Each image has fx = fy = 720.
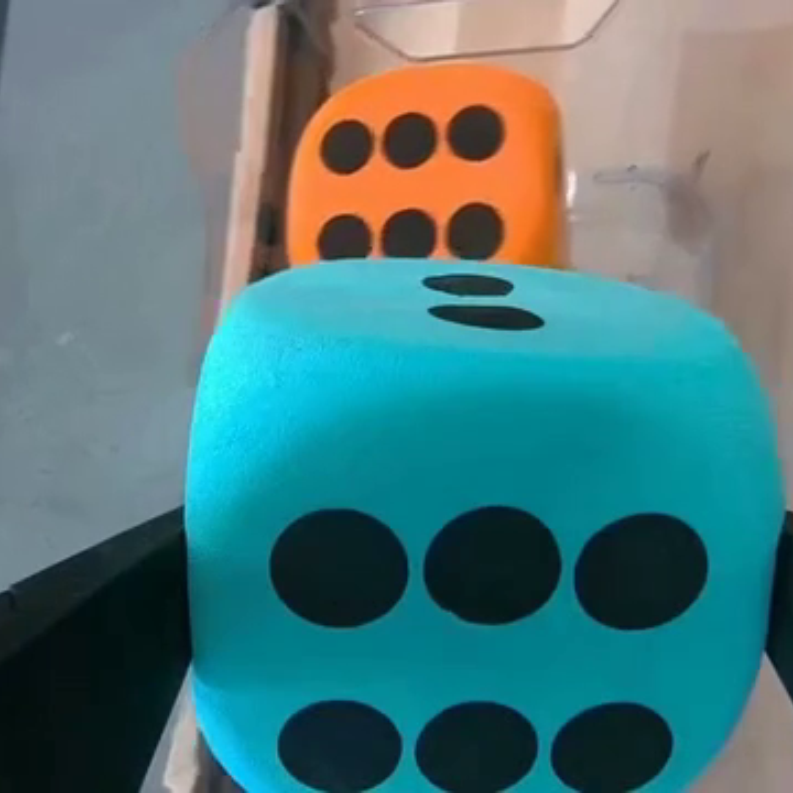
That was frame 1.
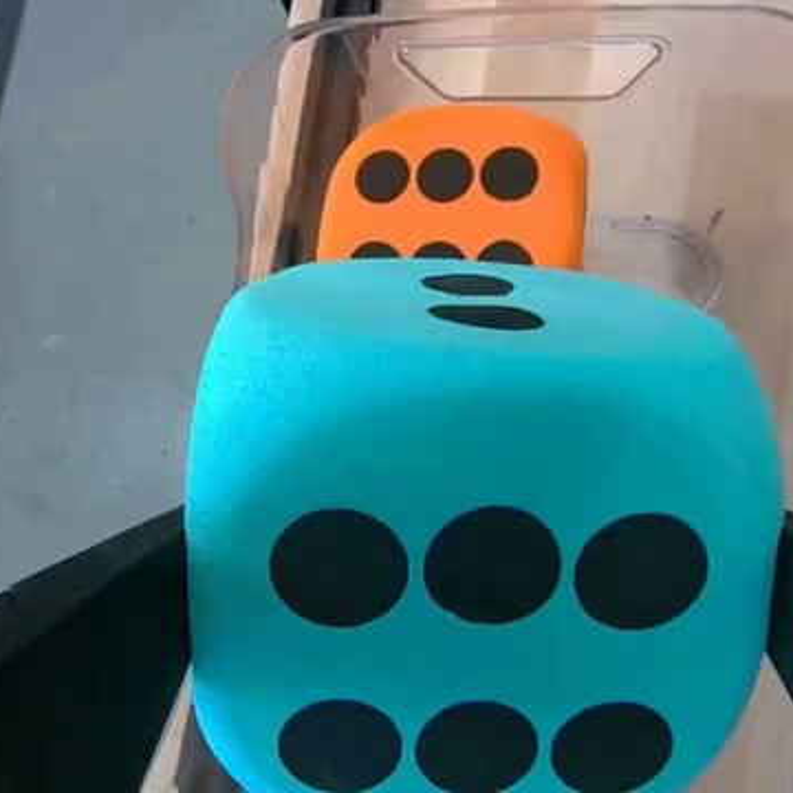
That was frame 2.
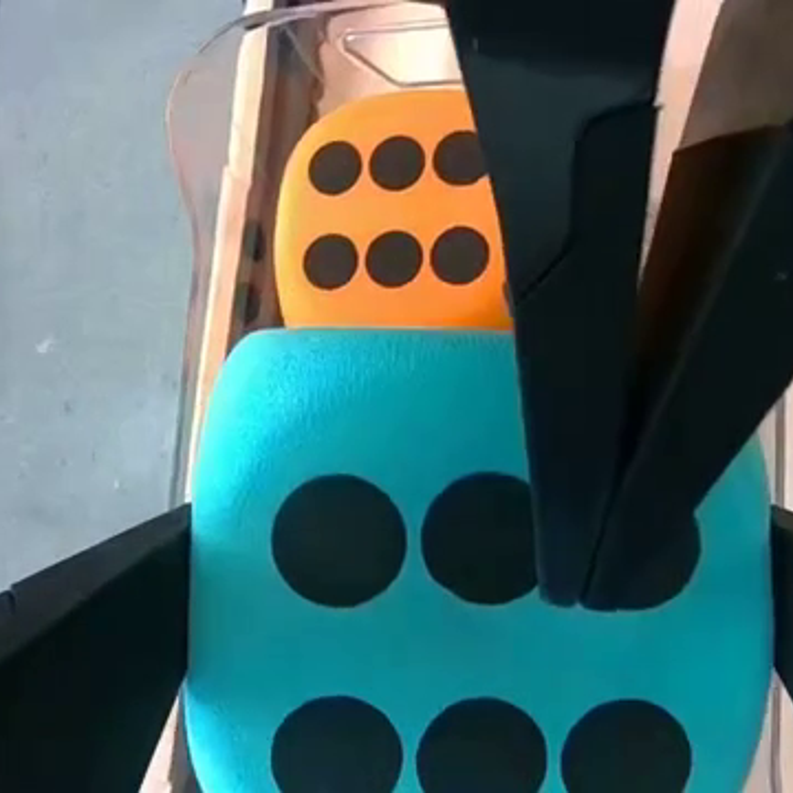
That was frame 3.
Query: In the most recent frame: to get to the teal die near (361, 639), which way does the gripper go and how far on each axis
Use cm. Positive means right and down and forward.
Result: [-1.7, 0.4, -2.1]
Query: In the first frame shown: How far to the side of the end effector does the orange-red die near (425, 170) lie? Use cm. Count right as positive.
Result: -0.7
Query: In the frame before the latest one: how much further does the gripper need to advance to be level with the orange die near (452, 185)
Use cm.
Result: 12.1
